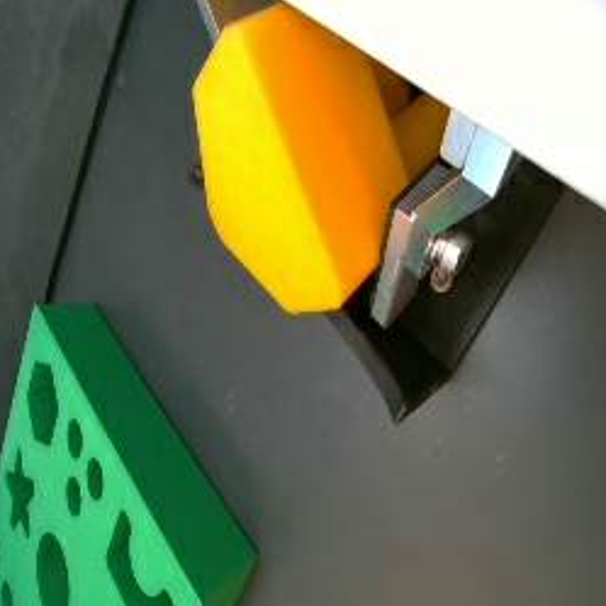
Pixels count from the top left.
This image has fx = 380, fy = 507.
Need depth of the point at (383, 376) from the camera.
Depth: 131 mm.
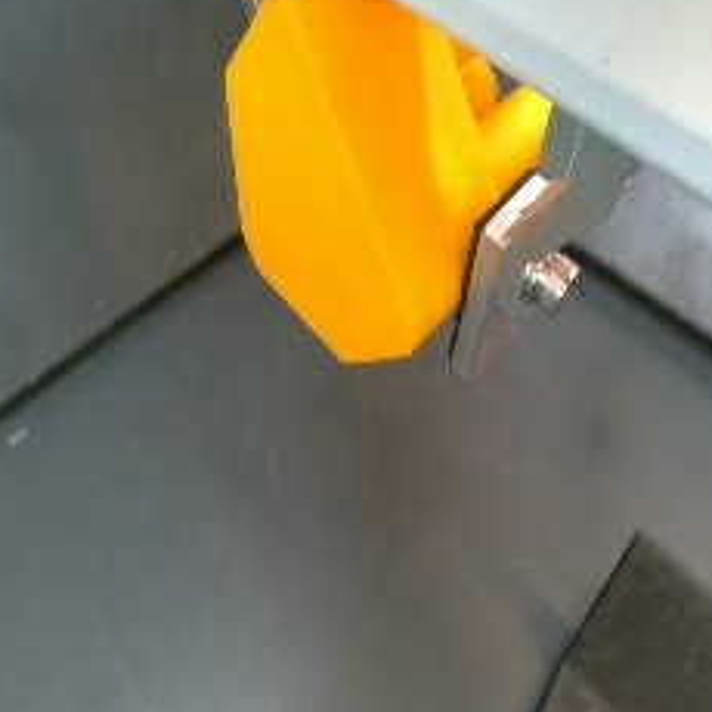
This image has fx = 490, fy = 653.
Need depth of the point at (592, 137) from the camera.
Depth: 88 mm.
